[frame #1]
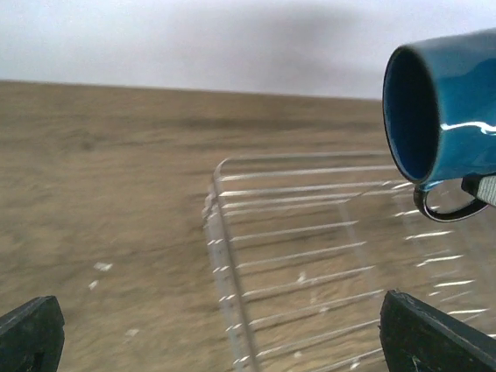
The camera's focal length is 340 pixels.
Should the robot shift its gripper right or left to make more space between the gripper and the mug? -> Left
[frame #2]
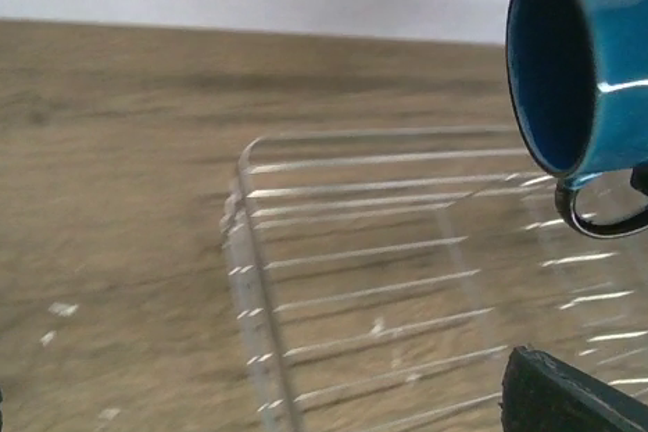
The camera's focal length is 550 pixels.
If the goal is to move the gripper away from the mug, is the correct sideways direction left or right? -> Left
